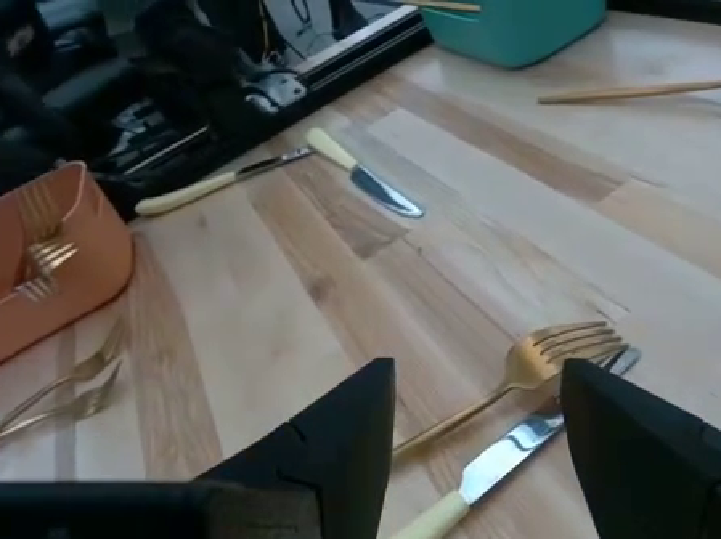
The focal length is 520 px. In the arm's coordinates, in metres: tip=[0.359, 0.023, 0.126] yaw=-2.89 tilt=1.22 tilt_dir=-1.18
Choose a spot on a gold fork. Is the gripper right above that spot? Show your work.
Gold fork: at (44, 241)
Spot straight below the gripper: below the picture
Error right in the picture ≈ -0.345 m
Error up in the picture ≈ 0.249 m
Picture right, in the arm's axes = (cos(yaw), sin(yaw)) = (cos(-2.89), sin(-2.89)) = (-0.969, -0.249)
Picture up, in the arm's axes = (-sin(yaw), cos(yaw)) = (0.249, -0.969)
Move = error right * picture right + error up * picture up = -0.345 * (-0.969, -0.249) + 0.249 * (0.249, -0.969) = (0.396, -0.155) m
New position = tip + move = (0.359, 0.023) + (0.396, -0.155) = (0.755, -0.132) m
Length of the move = sqrt(0.396^2 + (-0.155)^2) = 0.425 m
Lined up (within 0.02 m)? 0.425 >= 0.02, so no
